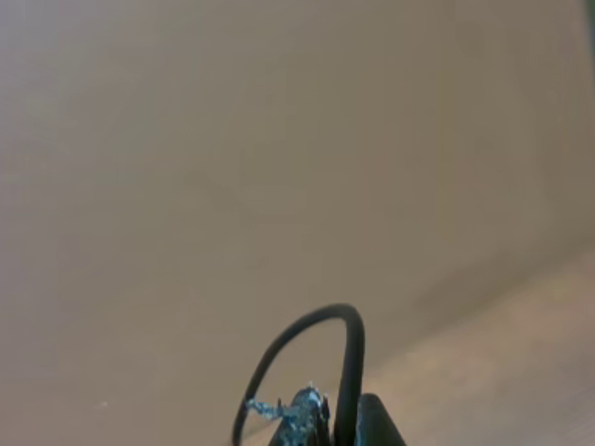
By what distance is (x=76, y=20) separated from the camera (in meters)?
0.293

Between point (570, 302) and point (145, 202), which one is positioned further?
point (570, 302)

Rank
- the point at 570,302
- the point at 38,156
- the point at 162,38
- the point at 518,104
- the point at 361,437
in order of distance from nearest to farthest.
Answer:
the point at 361,437, the point at 162,38, the point at 38,156, the point at 518,104, the point at 570,302

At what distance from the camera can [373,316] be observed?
423 millimetres

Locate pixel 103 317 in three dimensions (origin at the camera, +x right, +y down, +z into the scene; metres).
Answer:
(-0.142, 0.070, 0.386)

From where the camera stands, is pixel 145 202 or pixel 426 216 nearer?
pixel 145 202

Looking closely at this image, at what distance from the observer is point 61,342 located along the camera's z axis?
391 mm

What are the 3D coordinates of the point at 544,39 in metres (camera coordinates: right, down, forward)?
(0.170, -0.126, 0.331)

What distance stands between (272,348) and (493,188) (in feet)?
0.728

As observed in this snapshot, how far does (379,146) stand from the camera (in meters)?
0.353

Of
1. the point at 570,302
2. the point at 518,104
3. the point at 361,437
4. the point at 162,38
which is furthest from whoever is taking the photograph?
the point at 570,302

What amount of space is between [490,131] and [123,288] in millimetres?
290

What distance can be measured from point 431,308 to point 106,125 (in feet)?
0.941

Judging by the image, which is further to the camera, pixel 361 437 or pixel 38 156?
pixel 38 156

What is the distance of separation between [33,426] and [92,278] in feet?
0.497

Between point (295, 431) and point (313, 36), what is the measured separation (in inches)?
11.07

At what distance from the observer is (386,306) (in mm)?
420

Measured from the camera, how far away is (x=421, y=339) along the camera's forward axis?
43.7 centimetres

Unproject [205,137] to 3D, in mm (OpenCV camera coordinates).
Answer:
(-58, -55, 334)

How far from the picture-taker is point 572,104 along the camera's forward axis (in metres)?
0.357

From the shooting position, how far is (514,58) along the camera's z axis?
335 millimetres

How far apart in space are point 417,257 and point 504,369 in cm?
10.9

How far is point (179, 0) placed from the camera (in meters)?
0.295
